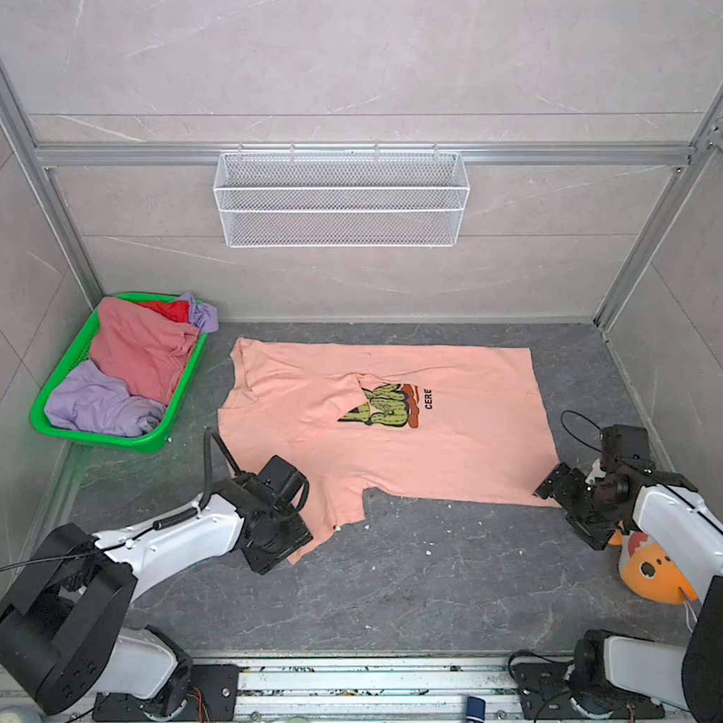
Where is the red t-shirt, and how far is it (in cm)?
(179, 311), 107.7 cm
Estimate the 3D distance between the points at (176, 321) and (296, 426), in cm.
32.7
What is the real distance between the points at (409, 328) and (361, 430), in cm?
31.0
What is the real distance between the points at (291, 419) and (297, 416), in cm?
1.5
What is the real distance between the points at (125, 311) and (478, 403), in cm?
76.1
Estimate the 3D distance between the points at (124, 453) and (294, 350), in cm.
41.0
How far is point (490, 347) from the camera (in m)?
1.184
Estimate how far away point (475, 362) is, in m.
1.160
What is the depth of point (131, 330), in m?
1.071
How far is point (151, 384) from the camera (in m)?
1.057
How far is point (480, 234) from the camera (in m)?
1.078
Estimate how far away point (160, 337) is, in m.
1.034
